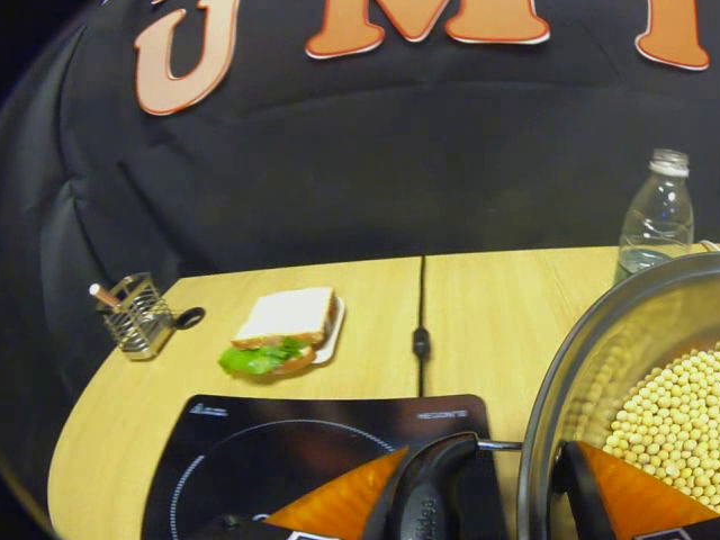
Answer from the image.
1. Using depth, how far is the wooden table located at x=494, y=311 from the spot at x=626, y=413 in inches?
roughly 9.4 inches
2. how far the plate located at x=334, y=332 from the black induction cooktop located at x=269, y=457
Use inches.
roughly 7.2 inches
3. When you look at this picture and think about how far things are from the camera, which would you say is nearer, the wooden table located at x=494, y=311 or the spot at x=529, y=498?
the spot at x=529, y=498
4. Estimate depth: the plate located at x=334, y=332. Use inches.
roughly 15.0 inches
5. whats closer to the camera the black induction cooktop located at x=269, y=457 or the steel pot located at x=719, y=271
the steel pot
6. Could you tell me how far apart the steel pot located at x=719, y=271 and the spot at x=338, y=225 really are in inches?
roughly 20.9 inches
7. What's the 3D distance the spot at x=240, y=155 to the spot at x=529, y=498 in inches?
roughly 24.1 inches
8. How far from the camera would you say the spot at x=420, y=20 is in inches?
roughly 14.2 inches
